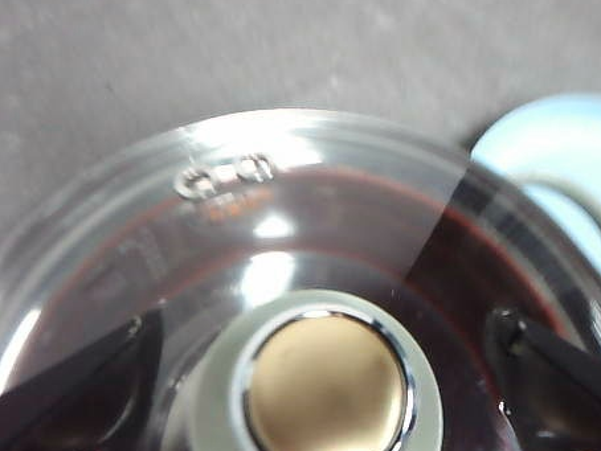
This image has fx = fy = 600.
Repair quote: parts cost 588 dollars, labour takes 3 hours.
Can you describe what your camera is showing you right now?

I'm looking down at a clear, round glass lid with a pale knob that has a shiny gold-coloured top. There is a dark reddish tint showing through the glass, and the lid is in front of a grey surface. Part of a light blue object is visible at the right, and dark gripper fingers reach in from the lower corners.

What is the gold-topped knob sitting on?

The clear glass lid

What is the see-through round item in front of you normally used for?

Covering a pot or pan

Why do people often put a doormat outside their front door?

So that people can wipe dirt off their shoes before coming inside.

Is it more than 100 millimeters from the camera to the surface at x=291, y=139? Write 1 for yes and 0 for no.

1

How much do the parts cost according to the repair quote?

588 dollars

